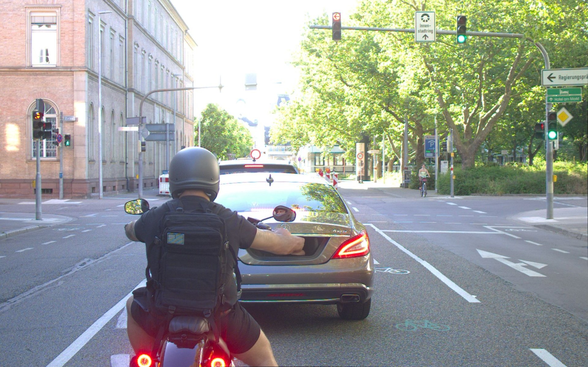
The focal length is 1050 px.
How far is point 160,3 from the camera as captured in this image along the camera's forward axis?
6969 cm

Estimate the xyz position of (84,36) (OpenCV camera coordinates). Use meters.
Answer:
(-9.54, -6.54, 48.26)

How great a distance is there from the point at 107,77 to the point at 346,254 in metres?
43.7

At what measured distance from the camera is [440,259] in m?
17.1

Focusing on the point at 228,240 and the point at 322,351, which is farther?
the point at 322,351

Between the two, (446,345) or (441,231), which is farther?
(441,231)

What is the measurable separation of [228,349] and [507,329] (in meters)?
5.41

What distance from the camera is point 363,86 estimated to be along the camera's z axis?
2836 inches

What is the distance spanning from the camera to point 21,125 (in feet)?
159

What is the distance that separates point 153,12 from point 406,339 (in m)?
59.3

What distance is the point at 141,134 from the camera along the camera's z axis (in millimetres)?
60739

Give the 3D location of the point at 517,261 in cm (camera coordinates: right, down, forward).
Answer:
(369, 132, 1716)

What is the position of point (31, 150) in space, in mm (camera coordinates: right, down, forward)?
(-12044, -1335, 48426)

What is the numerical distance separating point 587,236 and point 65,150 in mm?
30482

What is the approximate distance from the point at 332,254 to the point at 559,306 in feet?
12.3

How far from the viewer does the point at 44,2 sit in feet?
159

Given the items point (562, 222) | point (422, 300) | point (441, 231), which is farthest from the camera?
point (562, 222)

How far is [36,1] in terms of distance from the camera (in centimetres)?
4829

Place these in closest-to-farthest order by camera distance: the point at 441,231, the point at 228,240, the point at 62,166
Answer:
the point at 228,240 < the point at 441,231 < the point at 62,166

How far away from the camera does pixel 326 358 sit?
8.30 meters

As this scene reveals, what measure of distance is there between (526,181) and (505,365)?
45959mm

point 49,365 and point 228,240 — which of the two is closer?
point 228,240

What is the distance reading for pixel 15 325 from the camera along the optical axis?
33.5 feet
